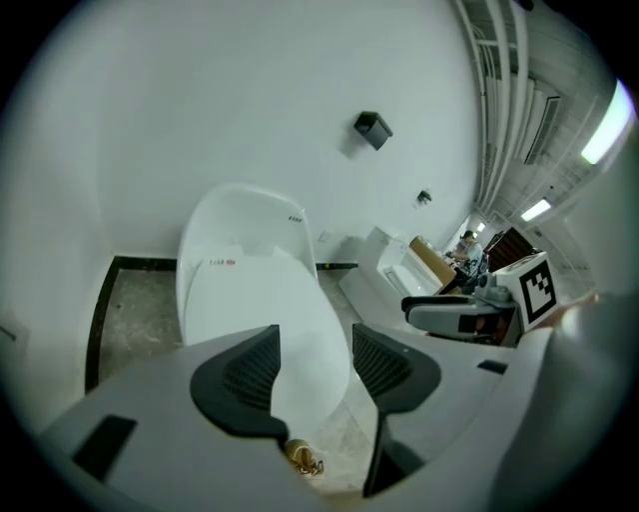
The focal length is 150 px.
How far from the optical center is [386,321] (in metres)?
0.977

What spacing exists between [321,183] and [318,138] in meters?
0.236

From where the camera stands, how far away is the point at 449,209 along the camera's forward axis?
213.1 centimetres

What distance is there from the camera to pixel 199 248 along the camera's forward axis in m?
0.326

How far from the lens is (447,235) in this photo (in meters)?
3.299

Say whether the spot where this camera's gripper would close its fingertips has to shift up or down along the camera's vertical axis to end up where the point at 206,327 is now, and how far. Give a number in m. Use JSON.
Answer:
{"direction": "down", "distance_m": 0.089}

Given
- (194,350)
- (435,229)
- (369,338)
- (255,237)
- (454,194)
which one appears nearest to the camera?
(194,350)

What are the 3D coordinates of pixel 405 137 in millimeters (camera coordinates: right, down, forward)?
(583, -788, 781)

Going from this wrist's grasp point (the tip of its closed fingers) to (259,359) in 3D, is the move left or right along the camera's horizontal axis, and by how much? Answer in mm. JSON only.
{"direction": "left", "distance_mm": 41}

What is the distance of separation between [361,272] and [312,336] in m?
0.889

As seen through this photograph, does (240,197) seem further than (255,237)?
No

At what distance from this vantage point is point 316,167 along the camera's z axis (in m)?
0.701

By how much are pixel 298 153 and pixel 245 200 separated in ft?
1.329

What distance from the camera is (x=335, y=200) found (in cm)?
91.0

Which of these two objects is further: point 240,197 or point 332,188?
point 332,188

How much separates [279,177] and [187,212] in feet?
1.479

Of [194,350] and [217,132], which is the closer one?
[194,350]

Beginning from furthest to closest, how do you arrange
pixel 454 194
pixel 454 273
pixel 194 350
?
1. pixel 454 194
2. pixel 454 273
3. pixel 194 350

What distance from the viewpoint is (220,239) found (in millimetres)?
378

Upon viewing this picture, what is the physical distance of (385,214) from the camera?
1.278 meters

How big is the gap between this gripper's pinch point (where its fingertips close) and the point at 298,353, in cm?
24.5

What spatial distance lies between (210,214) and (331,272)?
1.188 meters

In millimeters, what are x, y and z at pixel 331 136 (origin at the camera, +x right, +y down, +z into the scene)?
(62, -569, 617)

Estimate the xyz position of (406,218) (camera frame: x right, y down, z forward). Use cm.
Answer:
(97.7, -40.3, 152.0)

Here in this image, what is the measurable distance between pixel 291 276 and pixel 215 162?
1.774ft

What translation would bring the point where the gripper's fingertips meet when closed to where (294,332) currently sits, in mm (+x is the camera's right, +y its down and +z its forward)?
(-65, 125, 211)

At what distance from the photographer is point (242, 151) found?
0.498 metres
